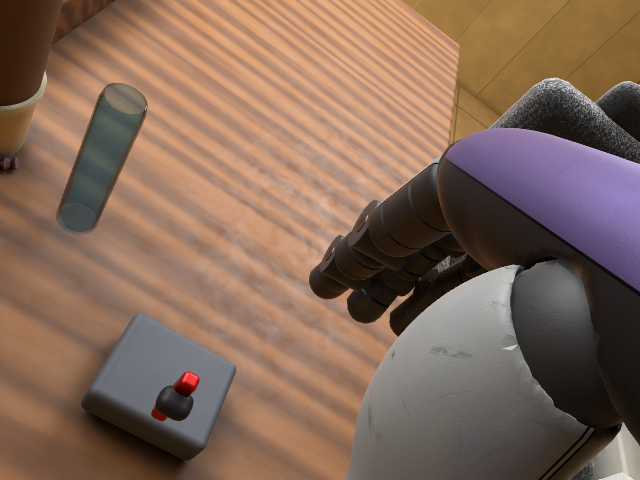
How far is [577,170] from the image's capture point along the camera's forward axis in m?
0.14

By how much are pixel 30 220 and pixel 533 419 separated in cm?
60.4

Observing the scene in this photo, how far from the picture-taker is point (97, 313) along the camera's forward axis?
1.916 ft

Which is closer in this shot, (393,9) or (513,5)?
(393,9)

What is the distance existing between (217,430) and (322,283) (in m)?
0.32

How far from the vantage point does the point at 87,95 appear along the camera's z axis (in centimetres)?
74.7

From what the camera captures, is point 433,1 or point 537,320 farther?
point 433,1

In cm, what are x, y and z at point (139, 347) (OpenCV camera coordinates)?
(-17.4, 10.4, 54.0)

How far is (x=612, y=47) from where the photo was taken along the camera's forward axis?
10.136 ft

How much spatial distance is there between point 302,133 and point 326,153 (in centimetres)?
5.3

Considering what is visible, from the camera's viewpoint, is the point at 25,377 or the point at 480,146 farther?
the point at 25,377

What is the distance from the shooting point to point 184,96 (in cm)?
85.0

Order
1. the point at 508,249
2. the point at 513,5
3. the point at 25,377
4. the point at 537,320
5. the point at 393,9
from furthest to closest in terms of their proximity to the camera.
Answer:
the point at 513,5 → the point at 393,9 → the point at 25,377 → the point at 508,249 → the point at 537,320

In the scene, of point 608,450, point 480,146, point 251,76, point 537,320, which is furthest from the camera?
point 608,450

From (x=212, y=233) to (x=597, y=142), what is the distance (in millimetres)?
925

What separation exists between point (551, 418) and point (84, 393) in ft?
1.67

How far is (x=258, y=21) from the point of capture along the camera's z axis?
42.97 inches

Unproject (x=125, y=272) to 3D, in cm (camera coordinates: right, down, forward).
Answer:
(-21.8, 3.6, 62.8)

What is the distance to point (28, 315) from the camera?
546 millimetres

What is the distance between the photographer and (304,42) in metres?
1.14

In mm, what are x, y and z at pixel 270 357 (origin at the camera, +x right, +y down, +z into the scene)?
(-59, 140, 668)

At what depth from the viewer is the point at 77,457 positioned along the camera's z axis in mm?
499

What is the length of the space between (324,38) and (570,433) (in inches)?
46.42
